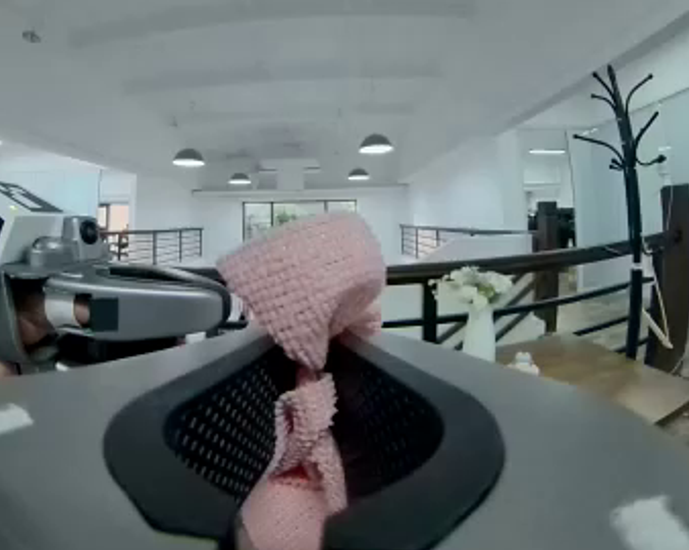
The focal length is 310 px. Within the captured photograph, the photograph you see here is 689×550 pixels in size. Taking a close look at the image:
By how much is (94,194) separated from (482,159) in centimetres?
694.3

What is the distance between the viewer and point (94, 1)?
177.1cm

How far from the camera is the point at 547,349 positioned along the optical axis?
3.475 feet

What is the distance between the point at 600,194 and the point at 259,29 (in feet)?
17.418

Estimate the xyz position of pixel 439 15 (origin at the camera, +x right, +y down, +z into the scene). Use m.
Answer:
(1.266, -3.044, 2.803)

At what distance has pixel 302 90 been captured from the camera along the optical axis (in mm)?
4357

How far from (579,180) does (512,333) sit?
110.85 inches

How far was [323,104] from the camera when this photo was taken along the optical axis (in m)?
4.952

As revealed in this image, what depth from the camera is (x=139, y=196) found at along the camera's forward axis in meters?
5.428

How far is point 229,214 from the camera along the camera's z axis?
25.436 ft

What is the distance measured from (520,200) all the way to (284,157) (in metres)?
5.198

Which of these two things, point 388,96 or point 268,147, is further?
point 268,147

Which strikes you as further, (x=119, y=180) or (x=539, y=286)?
(x=119, y=180)

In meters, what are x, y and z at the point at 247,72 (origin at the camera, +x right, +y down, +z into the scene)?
(-1.466, -2.996, 3.798)

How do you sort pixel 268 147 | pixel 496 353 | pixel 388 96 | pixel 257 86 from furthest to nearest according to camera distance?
1. pixel 268 147
2. pixel 388 96
3. pixel 257 86
4. pixel 496 353

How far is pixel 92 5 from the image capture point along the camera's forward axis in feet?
5.959

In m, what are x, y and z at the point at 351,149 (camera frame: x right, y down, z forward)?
(0.206, -2.959, 6.935)

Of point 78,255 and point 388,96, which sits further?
point 388,96

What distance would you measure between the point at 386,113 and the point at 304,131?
1745 millimetres

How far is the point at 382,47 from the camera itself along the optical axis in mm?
3474

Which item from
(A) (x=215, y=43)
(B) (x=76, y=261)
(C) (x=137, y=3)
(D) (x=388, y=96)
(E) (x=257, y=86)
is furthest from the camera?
(D) (x=388, y=96)

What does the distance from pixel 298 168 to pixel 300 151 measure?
1.692 feet

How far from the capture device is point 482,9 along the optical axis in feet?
8.636
